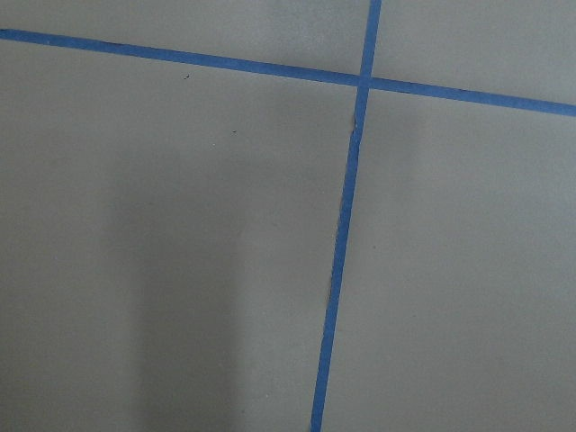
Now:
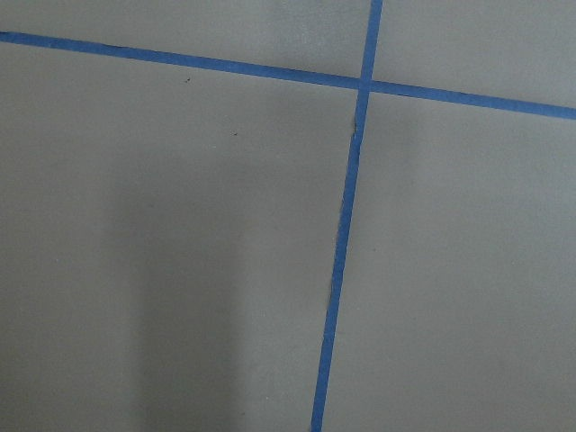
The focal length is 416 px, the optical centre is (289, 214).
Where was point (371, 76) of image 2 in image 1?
[370, 73]
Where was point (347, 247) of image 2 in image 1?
[347, 245]
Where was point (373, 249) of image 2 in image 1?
[373, 247]
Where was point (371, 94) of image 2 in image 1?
[370, 91]
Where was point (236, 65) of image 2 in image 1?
[235, 62]
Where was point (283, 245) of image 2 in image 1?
[283, 242]
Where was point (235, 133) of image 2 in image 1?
[234, 130]
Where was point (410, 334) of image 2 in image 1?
[410, 332]
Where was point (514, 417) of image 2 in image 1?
[514, 415]
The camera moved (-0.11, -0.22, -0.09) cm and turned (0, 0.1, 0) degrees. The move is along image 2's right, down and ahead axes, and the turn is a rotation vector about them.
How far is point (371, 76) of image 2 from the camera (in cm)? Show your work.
Match in image 1: (370, 73)
Lens distortion: small
Without the rotation = (370, 73) rotated by (0, -0.1, 0) degrees = (369, 73)
Disparity in y = 73 - 76 = -3 px, too small to triangulate
Estimated depth ≈ 37.3 cm
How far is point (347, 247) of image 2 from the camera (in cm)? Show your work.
Match in image 1: (347, 245)
Lens distortion: small
Without the rotation = (347, 245) rotated by (0, -0.1, 0) degrees = (346, 245)
Disparity in y = 245 - 247 = -2 px, too small to triangulate
Estimated depth ≈ 37.5 cm
